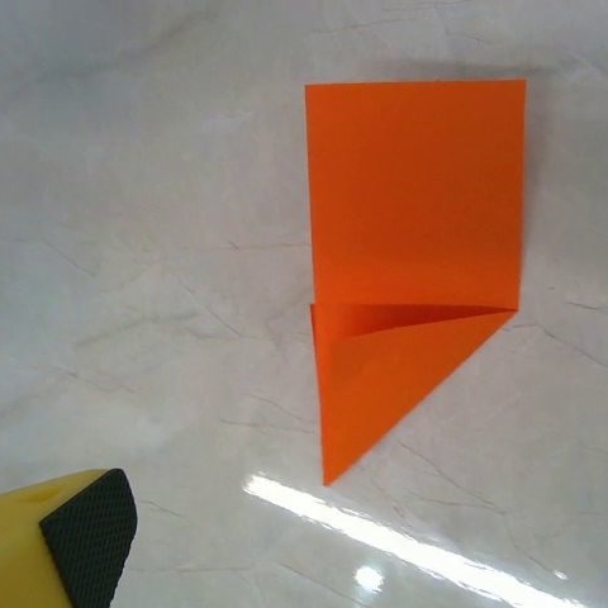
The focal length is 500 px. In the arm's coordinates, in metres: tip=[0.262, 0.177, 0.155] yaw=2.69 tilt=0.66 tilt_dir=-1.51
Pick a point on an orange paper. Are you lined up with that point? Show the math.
Orange paper: at (416, 164)
Going straight down, the gripper lands at: (488, 411)
Gap right in the picture ~ -0.022 m
Gap up in the picture ~ 0.109 m
Picture right, in the arm's axes = (cos(yaw), sin(yaw)) = (cos(2.69), sin(2.69)) = (-0.900, 0.436)
Picture up, in the arm's axes = (-sin(yaw), cos(yaw)) = (-0.436, -0.900)
Move = gap right * picture right + gap up * picture up = -0.022 * (-0.900, 0.436) + 0.109 * (-0.436, -0.900) = (-0.028, -0.108) m
Goal = tip + move = (0.262, 0.177) + (-0.028, -0.108) = (0.234, 0.069) m
Length of the move = sqrt((-0.028)**2 + (-0.108)**2) = 0.112 m
Lined up (within 0.02 m)? 0.112 >= 0.02, so no
